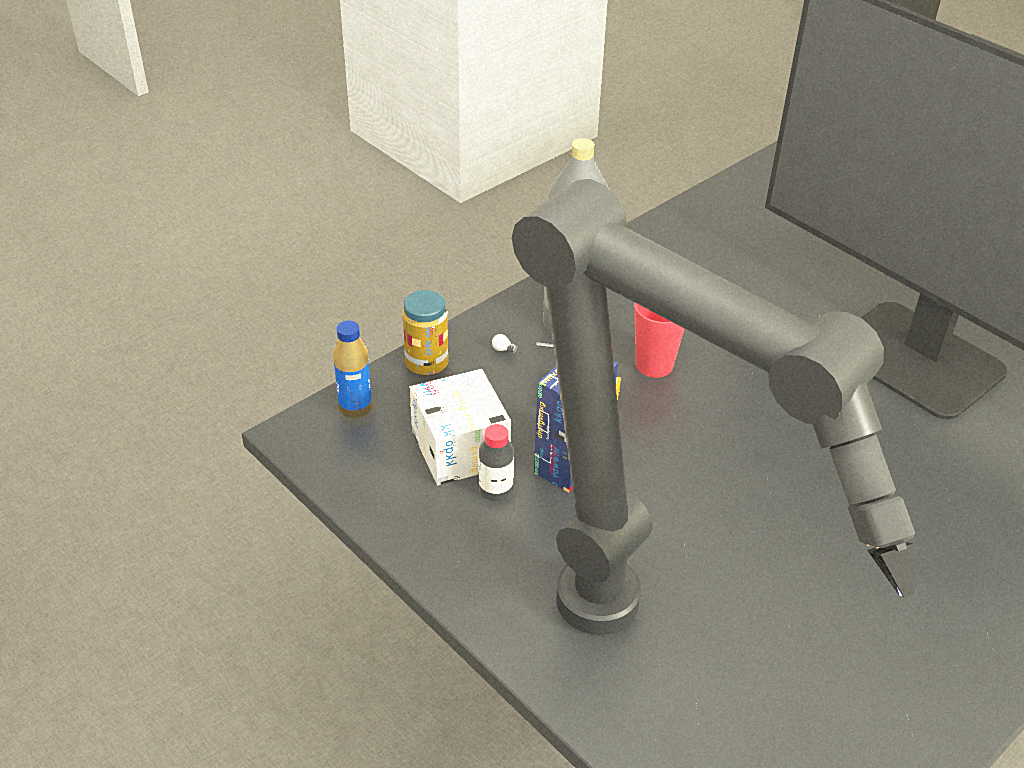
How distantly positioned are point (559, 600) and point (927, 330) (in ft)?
2.38

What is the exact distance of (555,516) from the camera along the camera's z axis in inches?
61.57

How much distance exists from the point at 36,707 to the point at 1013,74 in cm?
183.7

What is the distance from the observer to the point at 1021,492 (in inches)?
63.37

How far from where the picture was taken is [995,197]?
157.3cm

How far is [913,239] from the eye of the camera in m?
1.70

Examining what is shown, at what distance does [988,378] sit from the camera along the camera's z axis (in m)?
1.76

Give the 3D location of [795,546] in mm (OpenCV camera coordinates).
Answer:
(359, 206, 1534)

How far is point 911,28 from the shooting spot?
1.55m

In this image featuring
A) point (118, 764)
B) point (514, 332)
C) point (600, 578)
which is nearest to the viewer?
point (600, 578)

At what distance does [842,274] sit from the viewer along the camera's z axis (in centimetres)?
195.5

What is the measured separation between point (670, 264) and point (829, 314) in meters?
0.16

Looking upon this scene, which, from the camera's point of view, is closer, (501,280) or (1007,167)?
(1007,167)

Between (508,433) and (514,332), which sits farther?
(514,332)

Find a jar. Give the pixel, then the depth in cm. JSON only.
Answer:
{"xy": [425, 332], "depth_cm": 169.7}

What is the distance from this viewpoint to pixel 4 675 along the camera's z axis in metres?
2.16

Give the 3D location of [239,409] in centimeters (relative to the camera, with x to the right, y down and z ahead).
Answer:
(-60.2, 5.6, 267.7)

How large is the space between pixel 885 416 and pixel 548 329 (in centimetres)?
50.5
